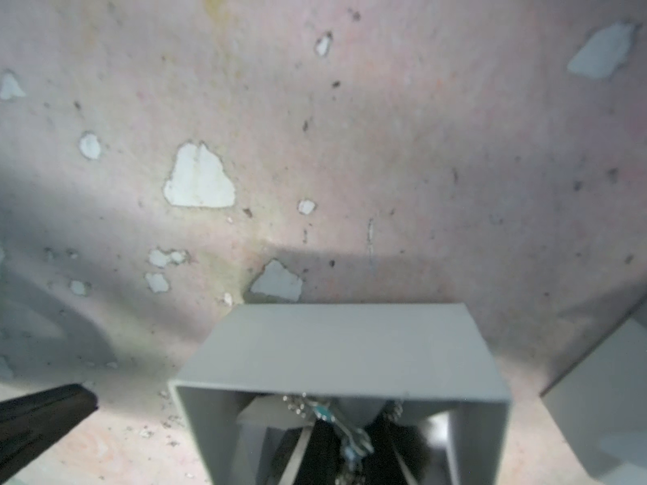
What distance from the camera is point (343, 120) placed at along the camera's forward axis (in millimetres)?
70

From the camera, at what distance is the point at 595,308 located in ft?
0.239

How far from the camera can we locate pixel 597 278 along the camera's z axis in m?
0.070

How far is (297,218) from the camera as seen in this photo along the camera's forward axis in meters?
0.080

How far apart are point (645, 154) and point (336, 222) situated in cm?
7.6

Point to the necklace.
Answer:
[324,413]

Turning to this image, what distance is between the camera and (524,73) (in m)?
0.060

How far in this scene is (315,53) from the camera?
6.6cm

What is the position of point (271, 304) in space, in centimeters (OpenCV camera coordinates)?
(-1.7, 1.9, 9.1)

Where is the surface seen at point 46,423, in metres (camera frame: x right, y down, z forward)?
(-0.086, 0.053, 0.090)

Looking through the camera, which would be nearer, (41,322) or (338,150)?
(338,150)

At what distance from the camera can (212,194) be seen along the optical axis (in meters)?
0.082

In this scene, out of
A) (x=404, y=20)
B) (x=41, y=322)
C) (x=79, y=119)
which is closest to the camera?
(x=404, y=20)

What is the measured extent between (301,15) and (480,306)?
0.281 ft

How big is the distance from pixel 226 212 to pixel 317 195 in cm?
2.8

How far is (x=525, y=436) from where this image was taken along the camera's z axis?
91 mm

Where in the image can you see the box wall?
[338, 348]

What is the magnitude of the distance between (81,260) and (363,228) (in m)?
0.096

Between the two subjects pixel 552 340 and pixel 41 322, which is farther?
pixel 41 322
